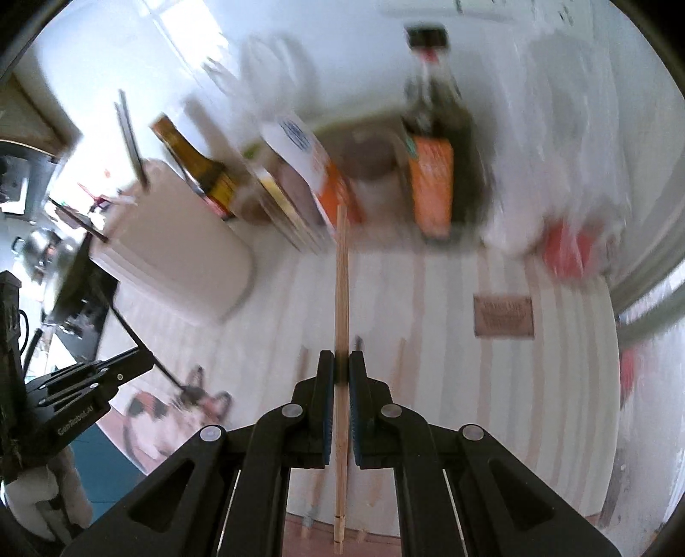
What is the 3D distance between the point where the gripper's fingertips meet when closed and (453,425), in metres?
0.17

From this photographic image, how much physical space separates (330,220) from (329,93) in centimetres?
17.7

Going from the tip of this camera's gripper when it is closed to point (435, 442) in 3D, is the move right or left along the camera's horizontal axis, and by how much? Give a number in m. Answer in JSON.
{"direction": "right", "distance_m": 0.027}

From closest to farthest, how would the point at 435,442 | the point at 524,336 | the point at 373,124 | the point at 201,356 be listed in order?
1. the point at 435,442
2. the point at 524,336
3. the point at 373,124
4. the point at 201,356

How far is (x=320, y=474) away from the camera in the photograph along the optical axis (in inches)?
9.13

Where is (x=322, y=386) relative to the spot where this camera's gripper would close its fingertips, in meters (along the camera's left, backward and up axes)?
(0.009, 0.038, 0.002)

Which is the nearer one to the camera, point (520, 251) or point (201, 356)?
point (520, 251)

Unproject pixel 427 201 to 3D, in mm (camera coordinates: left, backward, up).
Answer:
(-83, -245, 89)

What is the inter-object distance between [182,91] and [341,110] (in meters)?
0.25

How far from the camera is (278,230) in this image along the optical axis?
0.40m

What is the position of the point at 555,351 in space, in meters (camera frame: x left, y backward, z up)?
(-0.232, -0.216, -0.066)

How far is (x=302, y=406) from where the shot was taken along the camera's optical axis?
8.2cm

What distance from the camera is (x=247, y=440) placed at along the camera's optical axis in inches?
2.65

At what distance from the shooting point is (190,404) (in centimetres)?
30.7

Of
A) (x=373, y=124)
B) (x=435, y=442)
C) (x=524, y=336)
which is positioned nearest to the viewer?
(x=435, y=442)

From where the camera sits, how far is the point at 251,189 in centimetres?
39.1

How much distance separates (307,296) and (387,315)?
105 millimetres

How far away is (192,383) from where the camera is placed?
32.1 cm

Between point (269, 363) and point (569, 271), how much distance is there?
361 millimetres

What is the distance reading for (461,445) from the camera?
0.203ft

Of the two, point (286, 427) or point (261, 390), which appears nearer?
point (286, 427)

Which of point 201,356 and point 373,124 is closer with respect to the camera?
point 373,124

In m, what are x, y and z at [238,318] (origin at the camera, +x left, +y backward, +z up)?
(0.145, -0.345, -0.038)

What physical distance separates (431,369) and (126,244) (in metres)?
0.34

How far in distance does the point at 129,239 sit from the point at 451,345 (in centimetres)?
34.7

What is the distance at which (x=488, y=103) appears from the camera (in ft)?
0.49

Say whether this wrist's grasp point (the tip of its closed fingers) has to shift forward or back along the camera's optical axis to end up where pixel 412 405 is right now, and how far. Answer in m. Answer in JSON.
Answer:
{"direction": "forward", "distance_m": 0.114}
